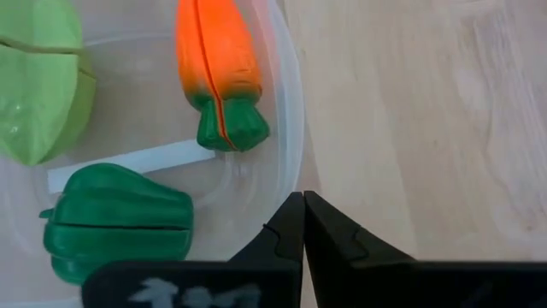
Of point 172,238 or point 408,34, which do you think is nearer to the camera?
point 172,238

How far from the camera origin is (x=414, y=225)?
151mm

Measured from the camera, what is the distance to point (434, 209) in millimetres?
153

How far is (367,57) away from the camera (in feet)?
0.540

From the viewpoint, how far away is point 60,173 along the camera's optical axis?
145 millimetres

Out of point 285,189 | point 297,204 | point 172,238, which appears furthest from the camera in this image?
point 285,189

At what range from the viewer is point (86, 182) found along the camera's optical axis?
11.3cm

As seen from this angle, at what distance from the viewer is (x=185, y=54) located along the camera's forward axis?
11.9 cm

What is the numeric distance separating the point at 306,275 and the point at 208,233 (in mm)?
55

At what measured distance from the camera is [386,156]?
156 millimetres

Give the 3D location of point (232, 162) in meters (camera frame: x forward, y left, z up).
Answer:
(0.151, 0.023, -0.004)

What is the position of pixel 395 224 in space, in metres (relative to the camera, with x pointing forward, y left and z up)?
(0.151, -0.066, -0.038)

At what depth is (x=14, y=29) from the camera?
0.117 metres

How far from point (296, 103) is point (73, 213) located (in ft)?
0.383

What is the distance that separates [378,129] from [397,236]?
0.197 ft

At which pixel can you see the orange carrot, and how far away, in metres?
(215, 51), 0.119 metres

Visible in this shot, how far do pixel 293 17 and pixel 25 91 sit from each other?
140mm

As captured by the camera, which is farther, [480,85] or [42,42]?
[480,85]
